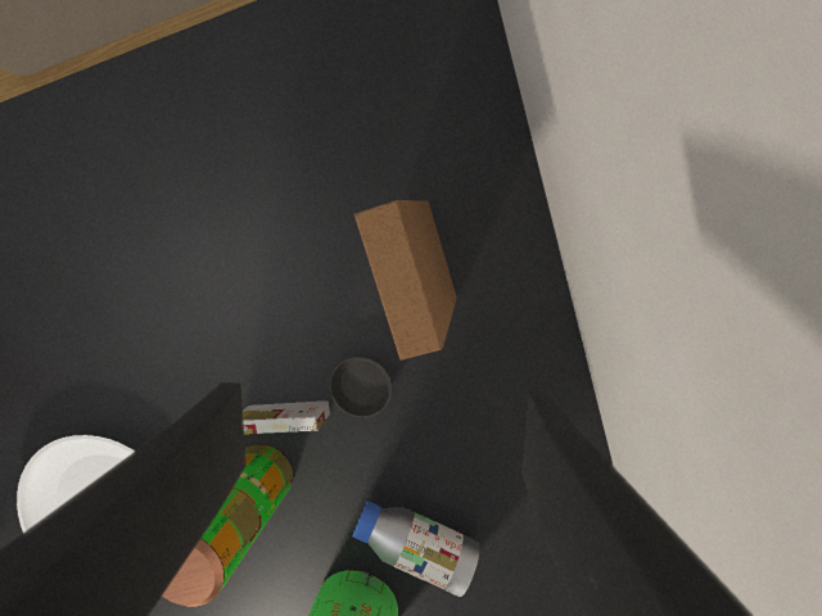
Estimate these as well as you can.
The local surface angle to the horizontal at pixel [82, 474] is 0°.
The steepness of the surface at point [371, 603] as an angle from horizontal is 90°.
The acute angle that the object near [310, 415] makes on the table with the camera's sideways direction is 6°.
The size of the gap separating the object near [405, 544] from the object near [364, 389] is 7.1 cm.
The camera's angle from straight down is 14°.
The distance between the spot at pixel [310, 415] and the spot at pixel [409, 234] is 20.8 cm.
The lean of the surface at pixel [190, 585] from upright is 90°.
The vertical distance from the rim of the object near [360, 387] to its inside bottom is 1.0 cm.
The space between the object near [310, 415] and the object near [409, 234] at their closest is 11.8 cm.
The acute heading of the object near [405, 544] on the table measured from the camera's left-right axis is 23°.
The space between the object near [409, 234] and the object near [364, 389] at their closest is 5.9 cm.
